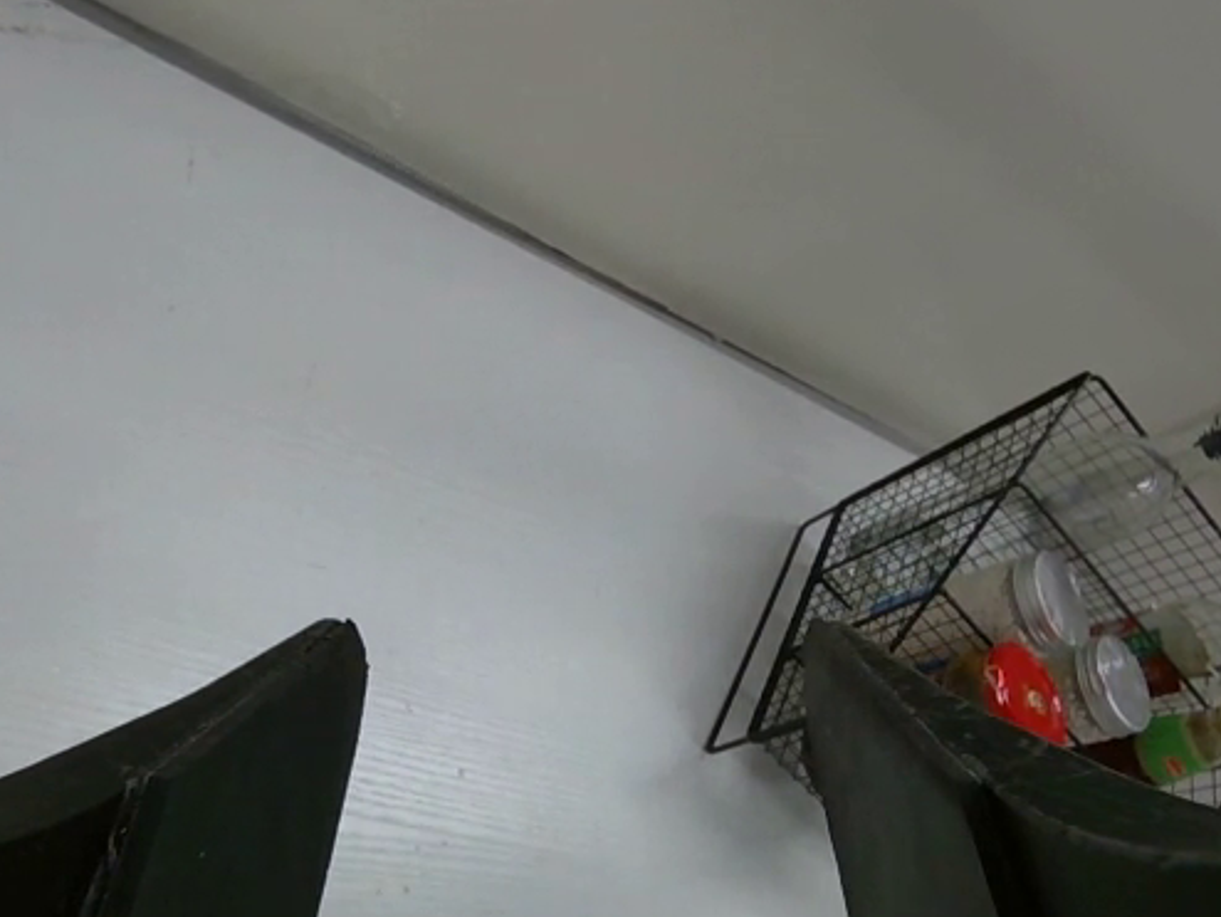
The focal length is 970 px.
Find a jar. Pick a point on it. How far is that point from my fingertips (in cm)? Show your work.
Where the fingertips would meet: at (581, 638), depth ~ 14.9 cm
Jar: at (1022, 599), depth ~ 51.7 cm
Forward = object depth - fingertip depth = 51.7 - 14.9 = 36.8 cm
Right of the fingertips ~ 22.2 cm
Down from the fingertips ~ 1.9 cm
Straight-line distance = sqrt(forward**2 + right**2 + down**2) = sqrt(36.8**2 + 22.2**2 + 1.9**2) = 43.0 cm
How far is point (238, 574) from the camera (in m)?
0.442
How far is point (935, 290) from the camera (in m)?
0.740
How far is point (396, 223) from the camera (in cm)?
59.1
